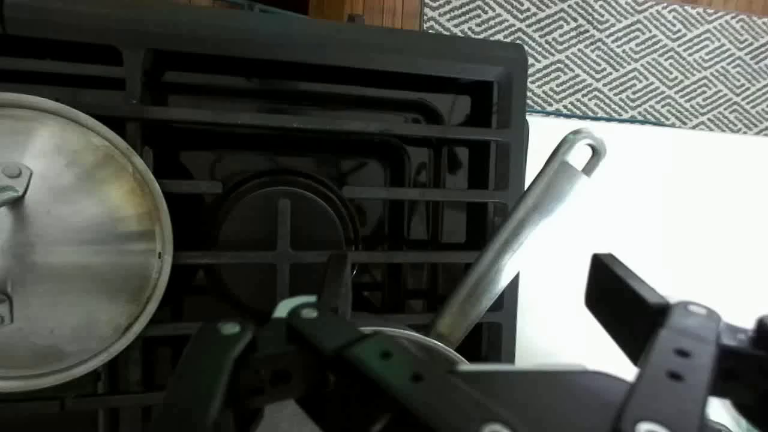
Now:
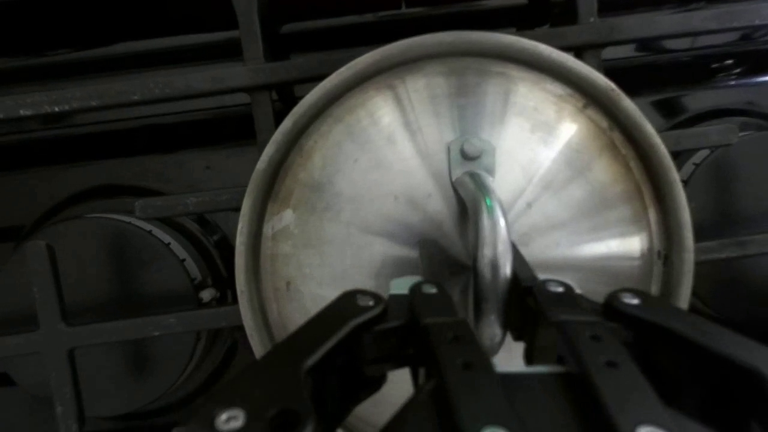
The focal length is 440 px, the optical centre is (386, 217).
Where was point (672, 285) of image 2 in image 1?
[161, 274]
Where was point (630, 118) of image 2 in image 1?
[140, 168]
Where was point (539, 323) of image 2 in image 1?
on the gripper
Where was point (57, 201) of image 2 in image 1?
out of view
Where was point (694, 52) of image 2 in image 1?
[256, 129]
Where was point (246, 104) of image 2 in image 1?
out of view
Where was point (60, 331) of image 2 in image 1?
out of view
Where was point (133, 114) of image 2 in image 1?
out of view
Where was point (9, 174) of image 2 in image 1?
out of view
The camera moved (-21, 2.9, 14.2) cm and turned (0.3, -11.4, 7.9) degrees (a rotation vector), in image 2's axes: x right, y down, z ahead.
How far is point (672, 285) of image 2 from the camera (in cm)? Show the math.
Same point in image 1: (161, 274)
Lens distortion: small
Corrected for the turn = (161, 274) rotated by (-0.3, 11.4, -7.9) degrees = (271, 294)
Shift in x = 271 - 672 = -401 px
Pixels from centre = 271 - 386 = -115 px
Depth = (focal length · move right - pixels from centre · move ahead) / shift = (440 · (-21) - (-115) · 14.2) / (-401) = (-9240 - (-1633)) / (-401) = -7607 / (-401) = 19.0 cm
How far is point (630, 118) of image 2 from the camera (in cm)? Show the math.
Same point in image 1: (140, 168)
Lens distortion: small
Corrected for the turn = (140, 168) rotated by (-0.3, 11.4, -7.9) degrees = (241, 200)
Shift in x = 241 - 630 = -389 px
Pixels from centre = 241 - 386 = -145 px
Depth = (focal length · move right - pixels from centre · move ahead) / shift = (440 · (-21) - (-145) · 14.2) / (-389) = (-9240 - (-2059)) / (-389) = -7181 / (-389) = 18.5 cm
